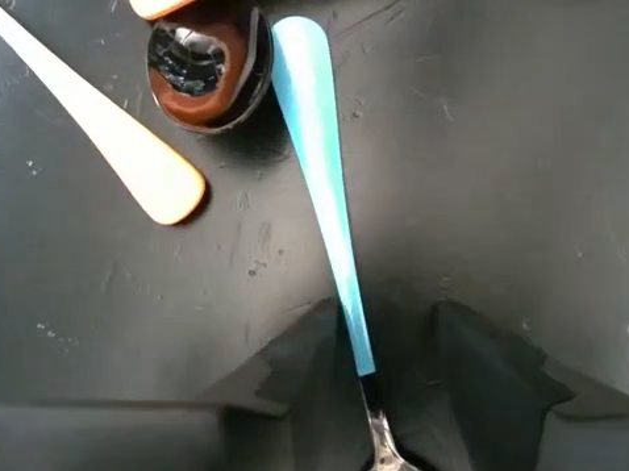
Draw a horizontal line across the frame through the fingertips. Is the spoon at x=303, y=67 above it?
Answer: yes
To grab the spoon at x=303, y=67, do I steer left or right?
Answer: left
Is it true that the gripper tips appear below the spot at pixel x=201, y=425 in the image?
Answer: no
